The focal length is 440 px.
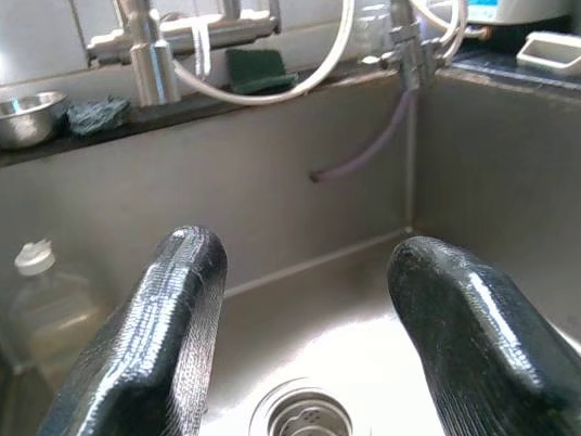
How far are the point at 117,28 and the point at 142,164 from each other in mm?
127

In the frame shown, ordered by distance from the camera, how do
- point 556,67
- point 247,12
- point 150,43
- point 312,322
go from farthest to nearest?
point 312,322
point 247,12
point 556,67
point 150,43

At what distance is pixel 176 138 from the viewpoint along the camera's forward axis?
0.433m

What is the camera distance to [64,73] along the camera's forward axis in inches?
16.26

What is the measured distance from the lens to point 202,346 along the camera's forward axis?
0.240ft

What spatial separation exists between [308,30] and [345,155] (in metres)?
0.150

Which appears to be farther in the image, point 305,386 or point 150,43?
point 305,386

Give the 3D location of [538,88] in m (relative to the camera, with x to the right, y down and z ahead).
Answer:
(0.214, -0.112, 0.382)

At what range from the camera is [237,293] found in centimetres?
54.9

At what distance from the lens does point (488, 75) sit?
42.5 cm

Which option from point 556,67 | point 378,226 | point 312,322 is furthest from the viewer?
point 378,226

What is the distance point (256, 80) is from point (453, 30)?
19.6 centimetres

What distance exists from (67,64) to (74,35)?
2.8 centimetres

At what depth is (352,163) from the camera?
53.4 centimetres

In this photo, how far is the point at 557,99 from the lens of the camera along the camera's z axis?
0.365 meters

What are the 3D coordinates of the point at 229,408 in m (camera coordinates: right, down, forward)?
(-0.061, 0.187, 0.421)

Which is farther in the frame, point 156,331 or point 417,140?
point 417,140

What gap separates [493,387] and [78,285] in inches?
15.45

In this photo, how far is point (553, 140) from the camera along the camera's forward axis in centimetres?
37.8

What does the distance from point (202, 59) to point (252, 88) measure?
0.240 feet

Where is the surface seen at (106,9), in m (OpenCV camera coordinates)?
(-0.170, -0.192, 0.399)

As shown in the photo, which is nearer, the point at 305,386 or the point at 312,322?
the point at 305,386

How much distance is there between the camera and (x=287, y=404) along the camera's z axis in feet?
1.368
